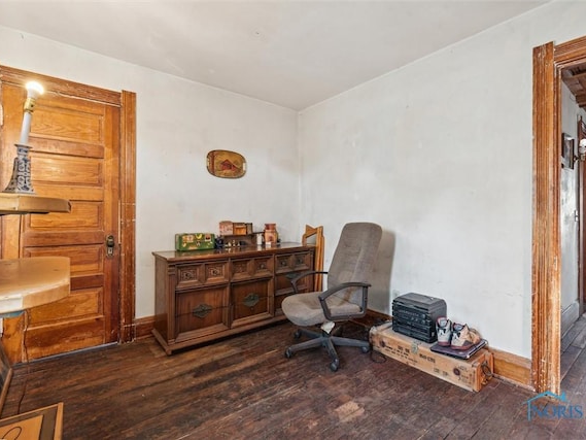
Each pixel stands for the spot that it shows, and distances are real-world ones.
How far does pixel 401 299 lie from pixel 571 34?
213 cm

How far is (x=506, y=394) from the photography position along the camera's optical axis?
1944 mm

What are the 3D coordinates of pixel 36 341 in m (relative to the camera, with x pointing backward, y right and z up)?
(-2.52, -2.02, -0.96)

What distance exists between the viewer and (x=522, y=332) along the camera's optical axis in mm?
2058

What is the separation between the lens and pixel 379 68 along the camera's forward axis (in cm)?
287

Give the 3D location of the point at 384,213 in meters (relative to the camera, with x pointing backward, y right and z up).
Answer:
(-3.00, 0.92, 0.06)

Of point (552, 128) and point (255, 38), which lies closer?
point (552, 128)

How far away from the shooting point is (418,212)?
2697 millimetres

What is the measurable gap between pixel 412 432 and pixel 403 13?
8.61ft

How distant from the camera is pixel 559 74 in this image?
1907mm

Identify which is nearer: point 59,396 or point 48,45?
point 59,396

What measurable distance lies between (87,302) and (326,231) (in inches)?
96.9

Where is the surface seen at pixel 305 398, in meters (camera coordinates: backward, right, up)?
(-1.96, 0.08, -1.15)

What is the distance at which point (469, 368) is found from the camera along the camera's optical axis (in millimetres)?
1981

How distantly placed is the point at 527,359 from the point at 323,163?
2.68 metres

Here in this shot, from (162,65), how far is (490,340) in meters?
3.65

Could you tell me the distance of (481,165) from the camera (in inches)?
89.0

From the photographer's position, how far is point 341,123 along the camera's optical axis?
3.47m

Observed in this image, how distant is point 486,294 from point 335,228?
1710mm

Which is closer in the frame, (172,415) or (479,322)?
(172,415)

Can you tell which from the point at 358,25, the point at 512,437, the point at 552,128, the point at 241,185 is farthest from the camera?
the point at 241,185

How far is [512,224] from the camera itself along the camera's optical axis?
2.10 m

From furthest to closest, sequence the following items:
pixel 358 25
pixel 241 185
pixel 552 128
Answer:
pixel 241 185, pixel 358 25, pixel 552 128
